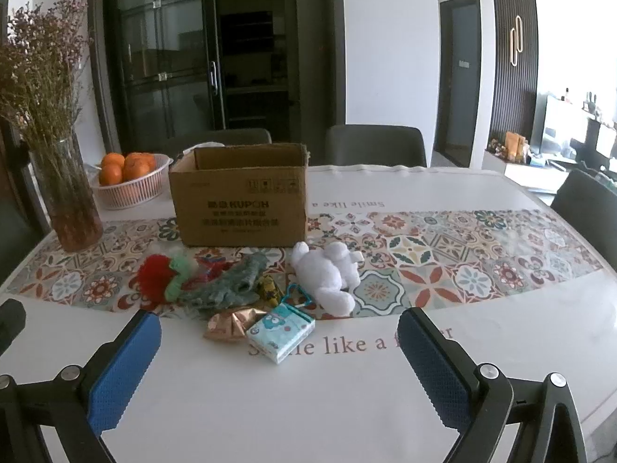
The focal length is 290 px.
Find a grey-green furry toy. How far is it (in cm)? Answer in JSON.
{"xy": [227, 286], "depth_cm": 34.4}
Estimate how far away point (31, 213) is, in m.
1.566
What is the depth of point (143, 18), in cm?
131.7
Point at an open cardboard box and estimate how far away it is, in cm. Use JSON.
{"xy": [238, 197], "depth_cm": 46.5}
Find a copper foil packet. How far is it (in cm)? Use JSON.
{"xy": [227, 325], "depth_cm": 33.9}
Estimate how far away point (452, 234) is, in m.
0.523
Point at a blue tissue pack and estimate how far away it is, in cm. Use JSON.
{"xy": [281, 333], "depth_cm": 32.4}
